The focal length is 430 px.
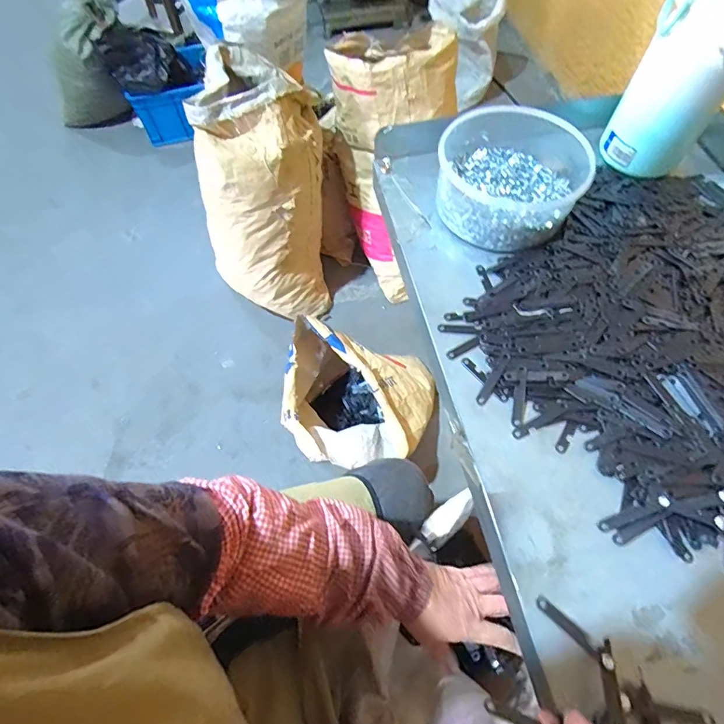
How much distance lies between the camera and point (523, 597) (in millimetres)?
300

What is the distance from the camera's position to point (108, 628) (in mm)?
206

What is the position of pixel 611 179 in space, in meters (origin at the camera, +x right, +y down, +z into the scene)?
(0.288, -0.211, 0.497)

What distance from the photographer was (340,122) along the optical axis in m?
1.204

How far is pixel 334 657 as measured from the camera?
1.642 ft

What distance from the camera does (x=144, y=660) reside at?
210 millimetres

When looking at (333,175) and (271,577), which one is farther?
(333,175)

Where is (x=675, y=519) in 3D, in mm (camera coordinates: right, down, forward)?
(233, 117, 320)

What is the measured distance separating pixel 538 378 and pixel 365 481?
333 millimetres

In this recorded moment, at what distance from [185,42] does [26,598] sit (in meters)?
2.368

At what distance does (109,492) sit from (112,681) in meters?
0.110

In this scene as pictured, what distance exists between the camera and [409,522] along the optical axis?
591mm

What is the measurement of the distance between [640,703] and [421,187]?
48.9 centimetres

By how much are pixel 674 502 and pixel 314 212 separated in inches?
44.33

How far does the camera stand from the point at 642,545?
31.4 cm

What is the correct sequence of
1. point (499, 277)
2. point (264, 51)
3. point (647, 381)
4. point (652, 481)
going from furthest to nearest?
point (264, 51) > point (499, 277) > point (647, 381) > point (652, 481)

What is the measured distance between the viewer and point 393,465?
0.642 m

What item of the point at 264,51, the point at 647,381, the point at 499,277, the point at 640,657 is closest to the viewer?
the point at 640,657

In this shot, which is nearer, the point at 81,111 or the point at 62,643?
the point at 62,643

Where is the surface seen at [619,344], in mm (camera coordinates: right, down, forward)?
(227, -16, 378)

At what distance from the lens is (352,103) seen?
1109 millimetres

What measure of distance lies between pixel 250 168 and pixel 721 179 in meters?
0.915

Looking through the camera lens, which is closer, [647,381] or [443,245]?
[647,381]
